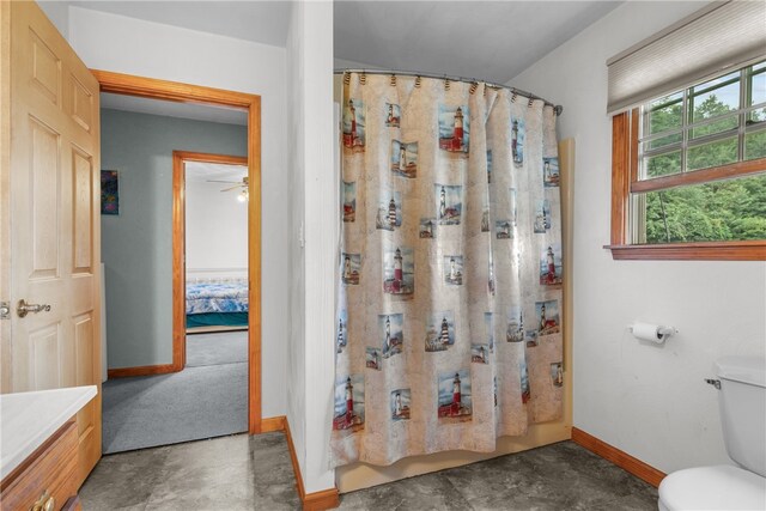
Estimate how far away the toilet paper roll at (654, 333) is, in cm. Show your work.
Edge pixels: (630, 327), (673, 334)
True size ≈ 21.5 cm
Apparent size = sqrt((673 - 630)^2 + (334 - 327)^2) = 44 px
Focal length ≈ 370 px
Depth = focal length * true size / apparent size = 370 * 21.5 / 44 = 180.8 cm
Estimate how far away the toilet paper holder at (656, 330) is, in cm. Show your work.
Edge pixels: (629, 330), (677, 330)
True size ≈ 23.4 cm
Apparent size = 677 - 629 = 48 px
Depth = focal length * true size / apparent size = 370 * 23.4 / 48 = 180.4 cm
